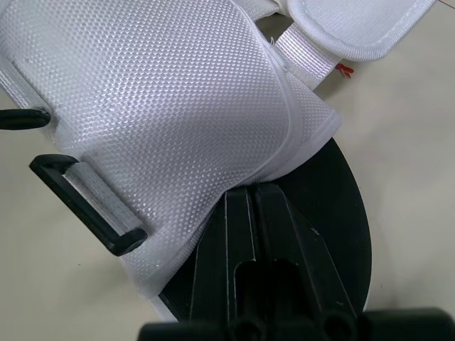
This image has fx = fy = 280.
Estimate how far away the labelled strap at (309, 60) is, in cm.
11.2
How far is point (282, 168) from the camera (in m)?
0.09
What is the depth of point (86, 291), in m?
0.11
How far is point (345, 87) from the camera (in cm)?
16.3
